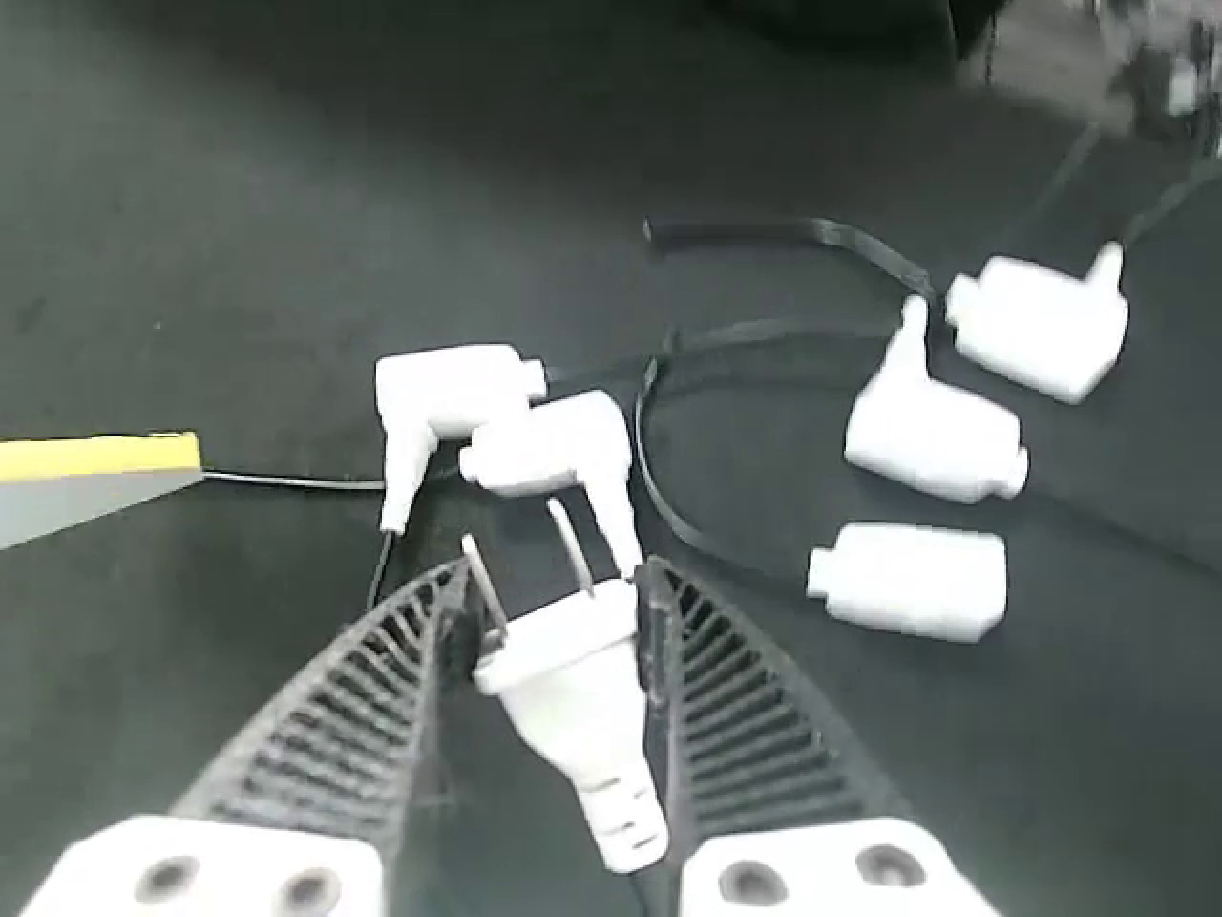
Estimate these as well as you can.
Query: Where would you grab the white socket block at pixel (919, 581), its right or left side, to pull it in toward the middle of the image?
Result: Left.
Query: Suppose the planner mirrors the frame horizontally. Which side, left or right, holds the white socket block at pixel (919, 581)?
Result: Left.
